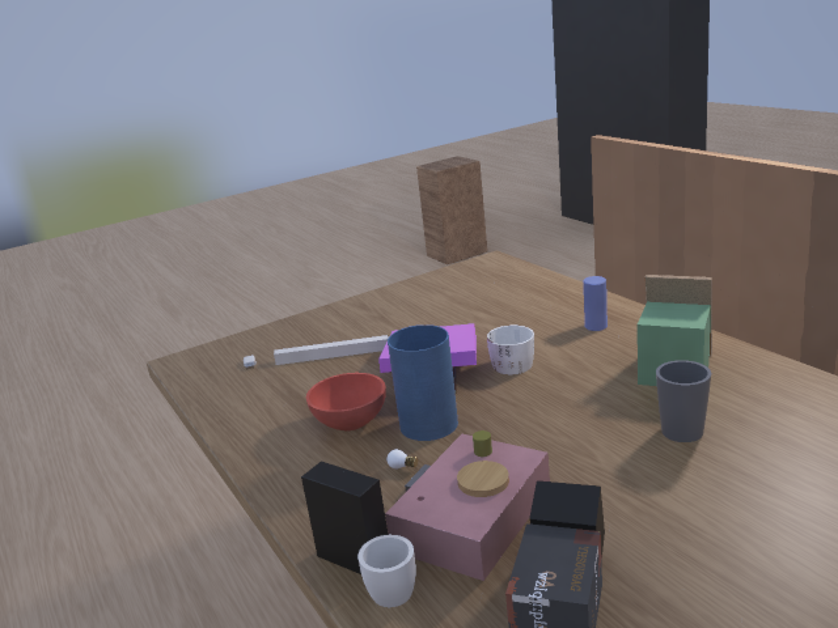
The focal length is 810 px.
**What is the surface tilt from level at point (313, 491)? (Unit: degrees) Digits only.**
90

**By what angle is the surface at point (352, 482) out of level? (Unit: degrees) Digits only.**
0

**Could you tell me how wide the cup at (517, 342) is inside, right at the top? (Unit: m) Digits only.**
0.06

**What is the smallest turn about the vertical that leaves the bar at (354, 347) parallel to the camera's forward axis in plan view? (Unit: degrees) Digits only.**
89

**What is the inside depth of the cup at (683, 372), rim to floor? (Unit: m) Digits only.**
0.07

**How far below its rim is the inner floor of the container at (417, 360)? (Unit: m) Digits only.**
0.12

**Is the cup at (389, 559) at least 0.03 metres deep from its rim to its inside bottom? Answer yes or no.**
Yes

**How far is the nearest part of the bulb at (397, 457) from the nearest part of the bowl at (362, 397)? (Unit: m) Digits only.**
0.07

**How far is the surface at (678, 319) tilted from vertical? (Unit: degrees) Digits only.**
90

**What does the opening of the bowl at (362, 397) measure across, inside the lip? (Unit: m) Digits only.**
0.10

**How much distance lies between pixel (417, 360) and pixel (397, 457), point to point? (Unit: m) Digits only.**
0.12

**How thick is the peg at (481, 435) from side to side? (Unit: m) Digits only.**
0.02

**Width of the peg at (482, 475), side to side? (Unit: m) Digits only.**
0.05

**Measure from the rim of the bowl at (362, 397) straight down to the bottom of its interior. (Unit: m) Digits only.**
0.04

